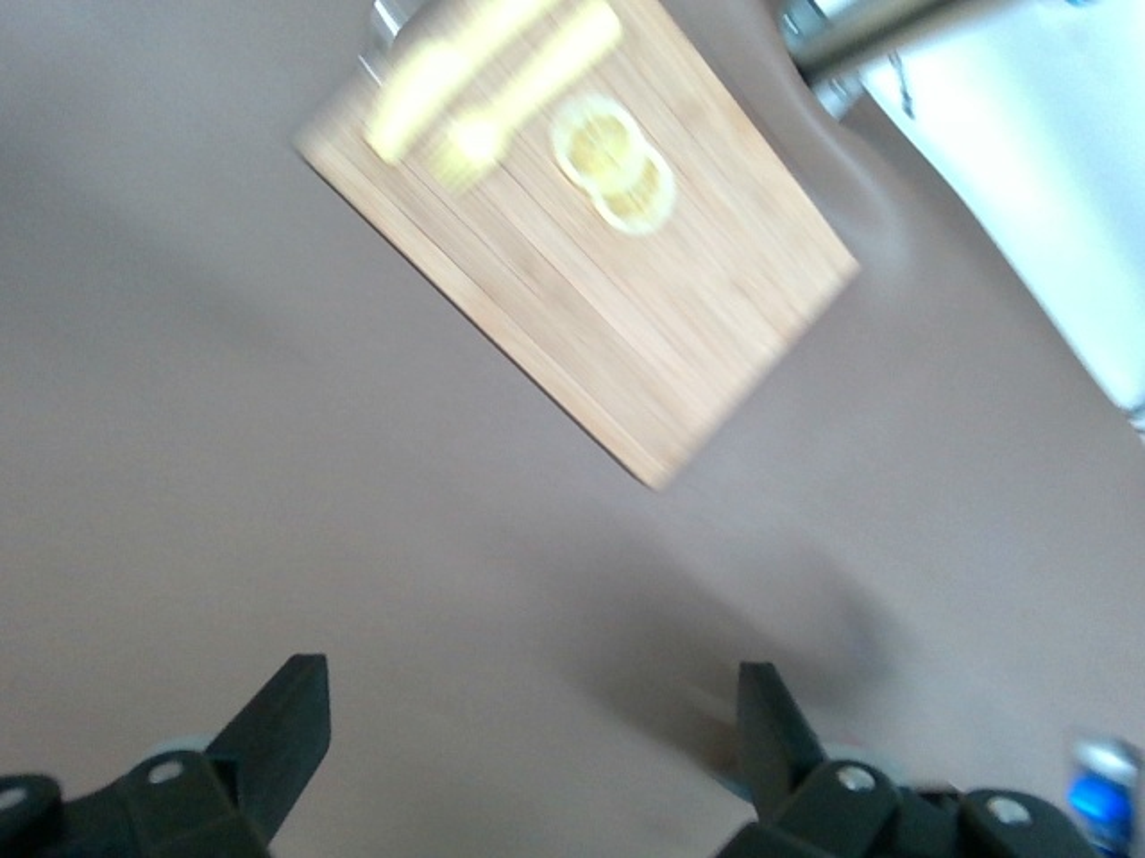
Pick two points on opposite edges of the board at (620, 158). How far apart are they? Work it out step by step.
Physical size ~ 24.2 cm
Edge pixels: (467, 317), (709, 66)
Size in the image = sqrt((709 - 467)**2 + (317 - 66)**2) = 349 px
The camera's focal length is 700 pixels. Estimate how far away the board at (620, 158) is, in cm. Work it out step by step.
Distance from the camera = focal length * physical size / size in the image = 700 * 24.2 / 349 = 48.5 cm
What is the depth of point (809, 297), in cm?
53.5
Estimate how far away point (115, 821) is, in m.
0.099
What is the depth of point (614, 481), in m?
0.530
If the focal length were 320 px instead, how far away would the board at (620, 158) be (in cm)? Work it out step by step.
Distance from the camera = focal length * physical size / size in the image = 320 * 24.2 / 349 = 22.2 cm
